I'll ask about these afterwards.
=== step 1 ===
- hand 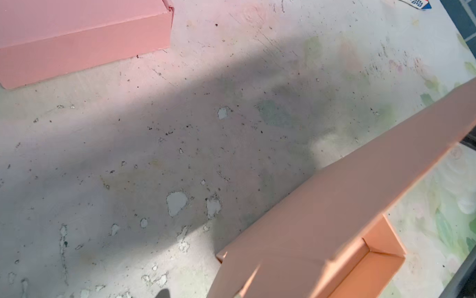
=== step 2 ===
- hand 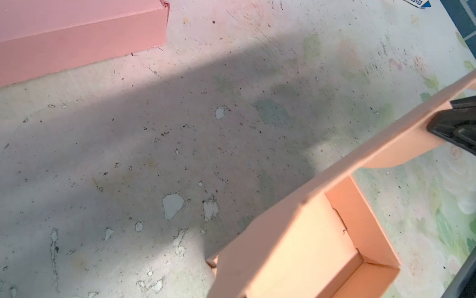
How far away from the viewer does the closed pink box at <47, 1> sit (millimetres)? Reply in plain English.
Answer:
Roughly 175 mm.
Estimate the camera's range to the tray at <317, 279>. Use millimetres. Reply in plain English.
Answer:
236 mm.
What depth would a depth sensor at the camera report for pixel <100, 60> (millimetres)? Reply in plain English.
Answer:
Depth: 219 mm.
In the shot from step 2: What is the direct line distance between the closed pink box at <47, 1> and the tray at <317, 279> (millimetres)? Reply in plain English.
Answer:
Around 326 mm.
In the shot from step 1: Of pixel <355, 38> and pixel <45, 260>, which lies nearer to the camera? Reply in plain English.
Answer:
Should be pixel <45, 260>.
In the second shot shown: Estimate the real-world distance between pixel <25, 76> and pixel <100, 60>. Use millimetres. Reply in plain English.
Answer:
Approximately 59 mm.
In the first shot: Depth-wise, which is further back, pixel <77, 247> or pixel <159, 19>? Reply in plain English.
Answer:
Looks like pixel <159, 19>.
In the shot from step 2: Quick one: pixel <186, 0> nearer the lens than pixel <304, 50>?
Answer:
Yes.
